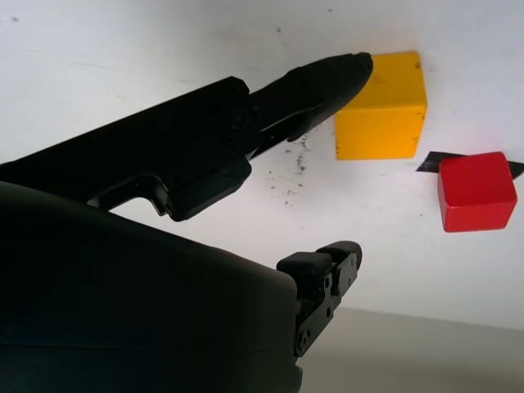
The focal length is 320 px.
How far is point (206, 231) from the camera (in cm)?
45.4
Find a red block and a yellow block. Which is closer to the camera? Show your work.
Red block: pixel (477, 194), depth ≈ 24.4 cm
Yellow block: pixel (379, 126), depth ≈ 18.7 cm
Depths: 18.7 < 24.4
Closer to the camera: yellow block
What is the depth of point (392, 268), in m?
0.50
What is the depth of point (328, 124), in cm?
25.2
